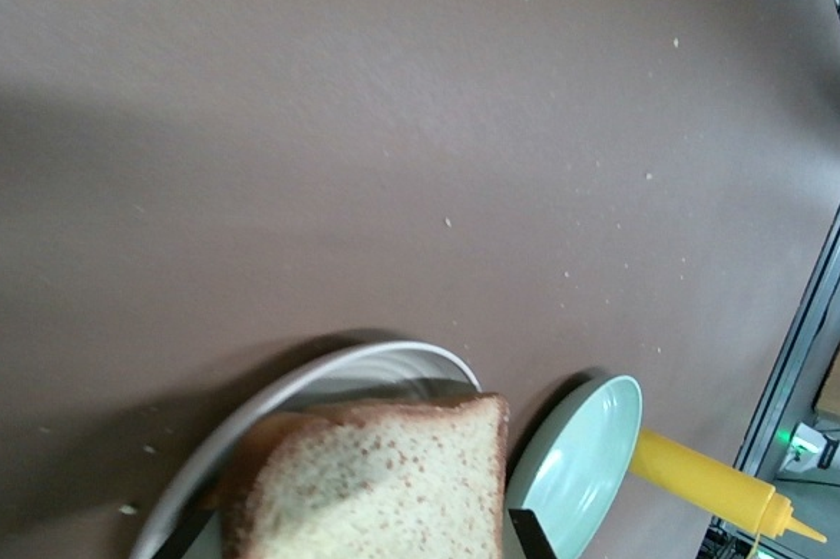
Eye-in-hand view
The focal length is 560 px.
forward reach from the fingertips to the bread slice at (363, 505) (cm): 3
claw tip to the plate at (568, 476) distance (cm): 37
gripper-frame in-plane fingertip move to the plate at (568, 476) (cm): right by 16 / down by 11
